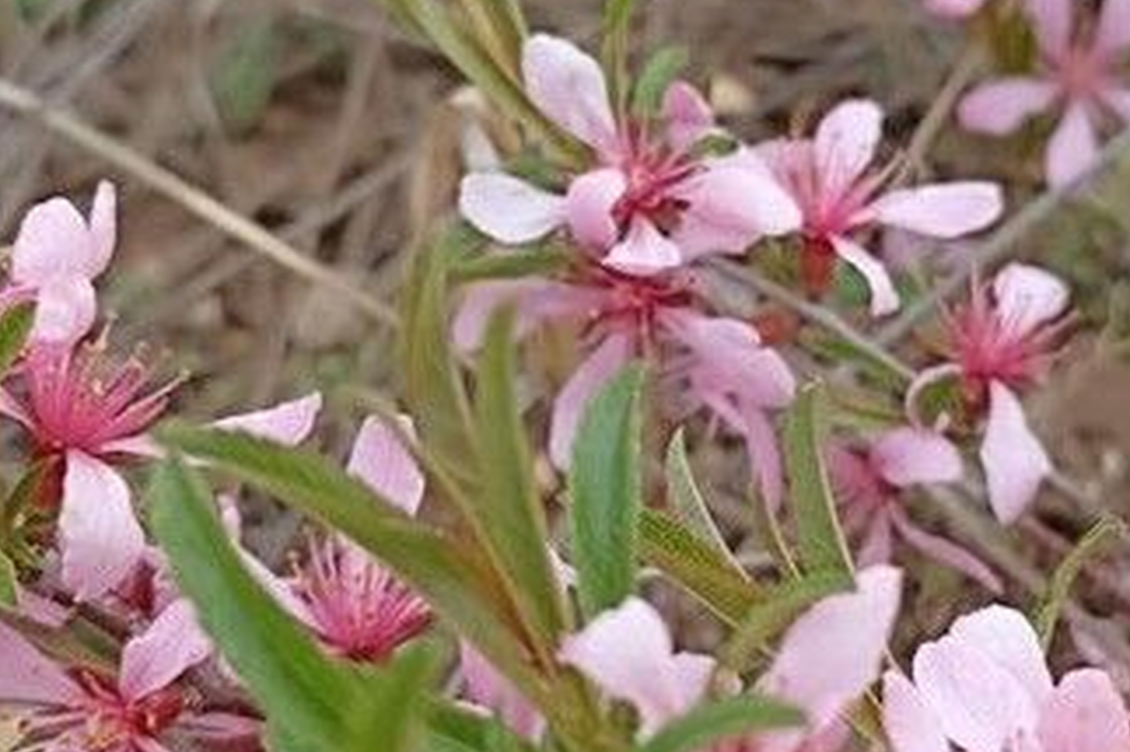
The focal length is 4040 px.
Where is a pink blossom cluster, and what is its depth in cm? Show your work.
Location: (753, 281)
Opposite edges: (481, 169), (1047, 456)
Size in pixels = sqrt((1047 - 481)**2 + (456 - 169)**2) = 635 px
Real size ~ 4.2 cm
Distance = focal length * real size / size in pixels = 4040 * 4.2 / 635 = 26.7 cm
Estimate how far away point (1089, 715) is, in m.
0.22
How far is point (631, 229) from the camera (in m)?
0.26
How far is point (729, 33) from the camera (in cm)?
39.3
